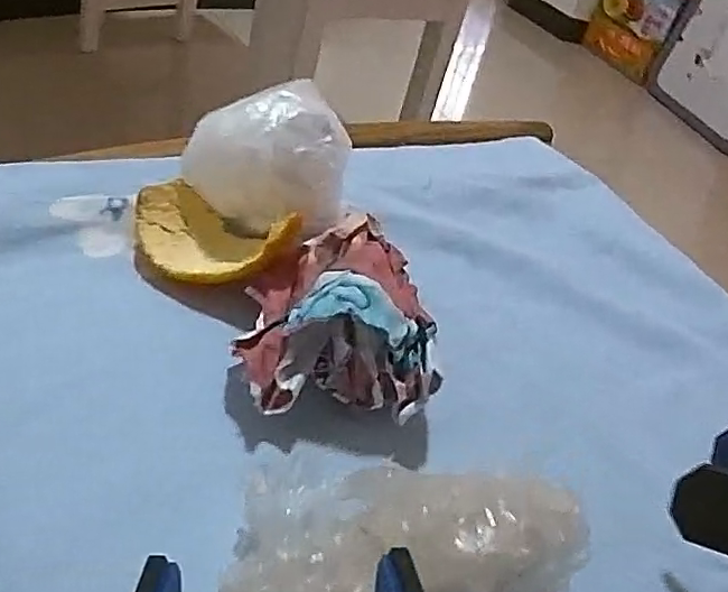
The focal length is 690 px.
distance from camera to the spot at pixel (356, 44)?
1915 mm.

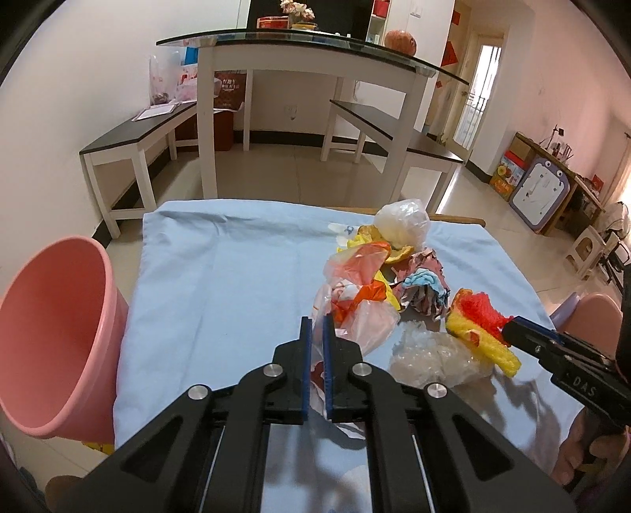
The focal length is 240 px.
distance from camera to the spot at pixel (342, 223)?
288 mm.

